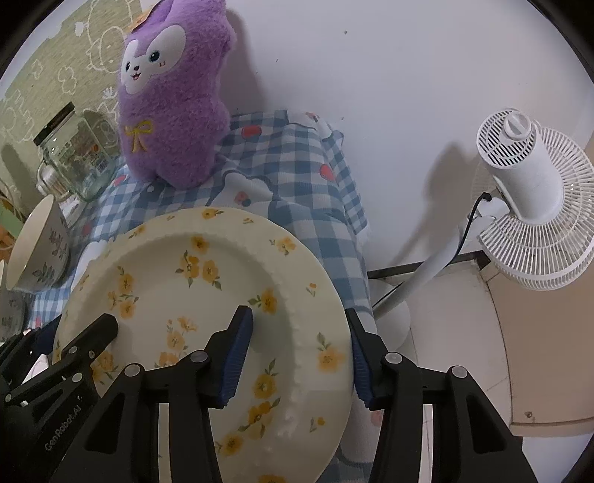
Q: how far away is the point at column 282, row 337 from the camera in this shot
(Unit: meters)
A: The depth is 0.099 meters.
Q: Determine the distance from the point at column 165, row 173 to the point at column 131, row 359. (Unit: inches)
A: roughly 6.4 inches
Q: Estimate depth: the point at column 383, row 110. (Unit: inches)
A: The depth is 11.2 inches.
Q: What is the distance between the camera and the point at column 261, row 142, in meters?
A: Somewhere near 0.231 meters.
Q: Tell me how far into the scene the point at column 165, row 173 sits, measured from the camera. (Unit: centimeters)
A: It's roughly 18.7 centimeters from the lens.
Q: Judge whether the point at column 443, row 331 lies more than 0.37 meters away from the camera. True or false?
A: true
